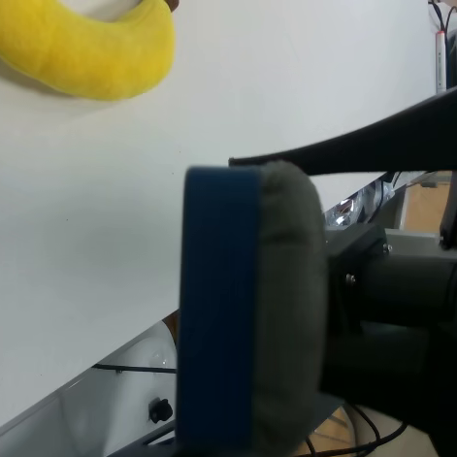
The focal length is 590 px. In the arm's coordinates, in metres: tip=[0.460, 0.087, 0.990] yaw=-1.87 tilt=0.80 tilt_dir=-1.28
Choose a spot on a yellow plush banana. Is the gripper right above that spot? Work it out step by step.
Yellow plush banana: at (85, 57)
Spot straight below the gripper: (179, 371)
Error right in the image ~ 0.111 m, after correcting for the viewing angle (in raw pixels, the point is left of the landing spot)
Error up in the image ~ 0.129 m
Image right, in the arm's axes = (cos(yaw), sin(yaw)) = (cos(-1.87), sin(-1.87)) = (-0.295, -0.956)
Image up, in the arm's axes = (-sin(yaw), cos(yaw)) = (0.956, -0.295)
Move = error right * image right + error up * image up = 0.111 * (-0.295, -0.956) + 0.129 * (0.956, -0.295) = (0.091, -0.144) m
New position = tip + move = (0.460, 0.087) + (0.091, -0.144) = (0.551, -0.057) m
Distance to move = sqrt(0.091**2 + (-0.144)**2) = 0.170 m
Lined up (within 0.02 m)? 0.170 >= 0.02, so no
